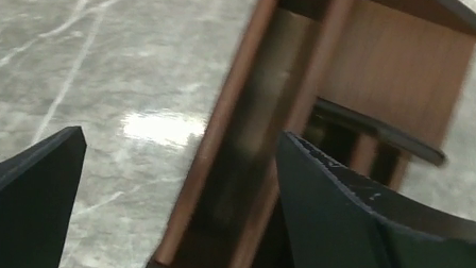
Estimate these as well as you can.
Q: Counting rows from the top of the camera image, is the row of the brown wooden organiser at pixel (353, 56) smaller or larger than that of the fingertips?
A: smaller
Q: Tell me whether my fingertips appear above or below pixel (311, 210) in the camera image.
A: above
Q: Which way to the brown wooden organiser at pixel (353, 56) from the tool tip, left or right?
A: right
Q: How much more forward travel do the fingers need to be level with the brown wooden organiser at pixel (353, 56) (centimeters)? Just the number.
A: 8.4
